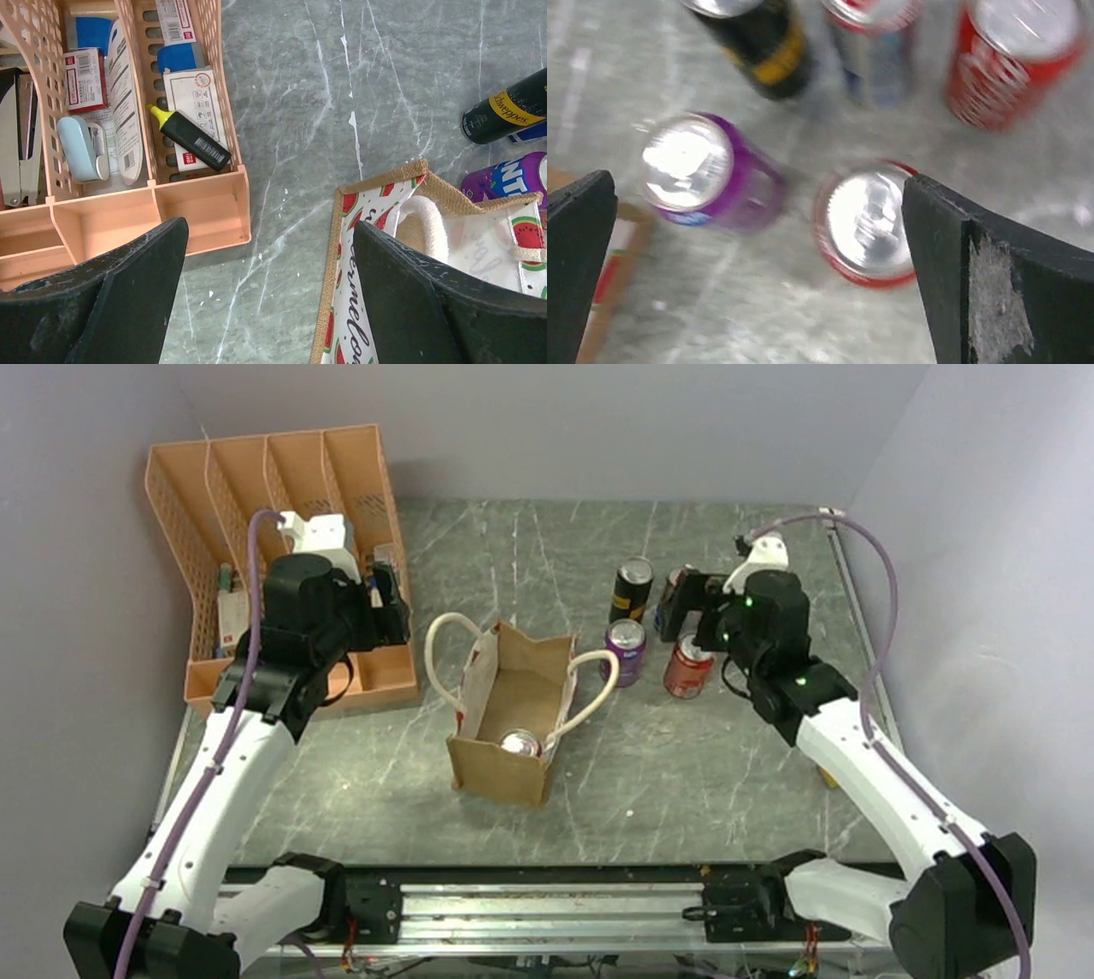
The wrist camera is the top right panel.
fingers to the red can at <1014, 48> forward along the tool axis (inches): 3.9
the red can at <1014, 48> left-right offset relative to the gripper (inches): 4.8 to the right
